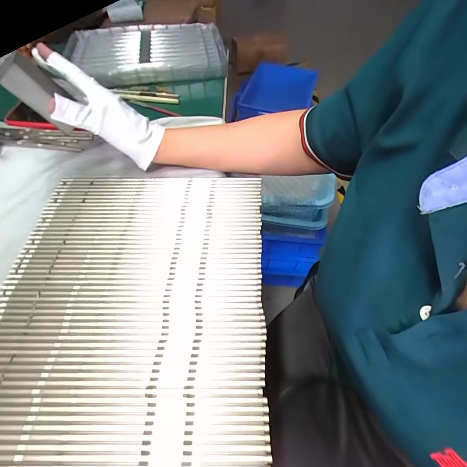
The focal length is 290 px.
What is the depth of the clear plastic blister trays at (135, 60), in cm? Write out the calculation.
Endpoints: (65, 58), (223, 43)
True span ≈ 30.4 cm
Apparent span = √((223 - 65)² + (58 - 43)²) = 159 px
Distance from the camera = focal length × true span / apparent span = 290 × 30.4 / 159 = 55.4 cm
